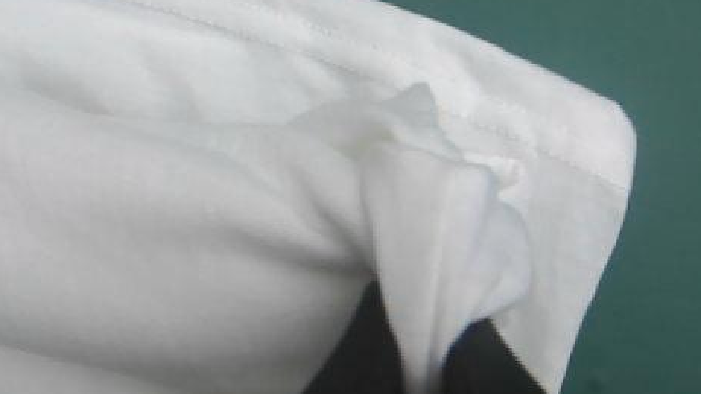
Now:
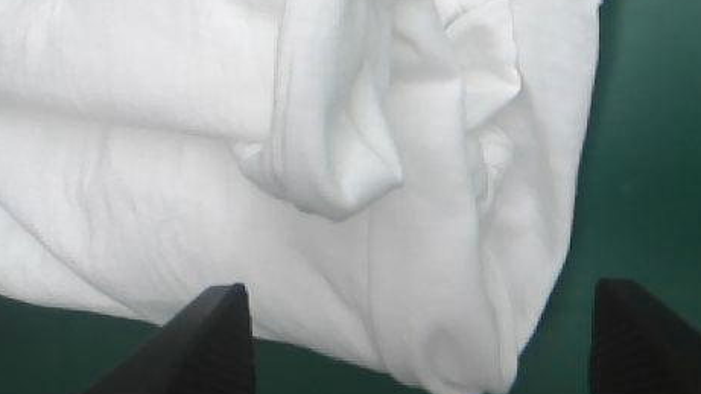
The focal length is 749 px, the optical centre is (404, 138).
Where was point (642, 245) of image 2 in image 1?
out of view
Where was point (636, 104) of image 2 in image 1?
[633, 300]
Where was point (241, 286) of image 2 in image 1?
on the gripper
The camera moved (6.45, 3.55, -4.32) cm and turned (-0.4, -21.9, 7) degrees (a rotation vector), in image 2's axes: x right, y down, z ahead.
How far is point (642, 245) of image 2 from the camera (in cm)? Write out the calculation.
In image 1: out of view, so can't triangulate
Depth by eye ≈ 19.3 cm
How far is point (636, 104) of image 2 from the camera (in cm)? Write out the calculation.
In image 1: (633, 300)
Lens distortion: small
Corrected for the turn = (633, 300) rotated by (0.4, 21.9, -7) degrees = (1032, 276)
Shift in x = 1032 − 636 = 396 px
Pixels from centre = 1032 − 404 = 628 px
Depth = (focal length × move right − pixels from centre × move ahead) ÷ shift = (749 × 6.45 − 628 × (-4.32)) ÷ 396 = (4831.05 − (-2712.96)) ÷ 396 = 7544.01 ÷ 396 = 19.1 cm
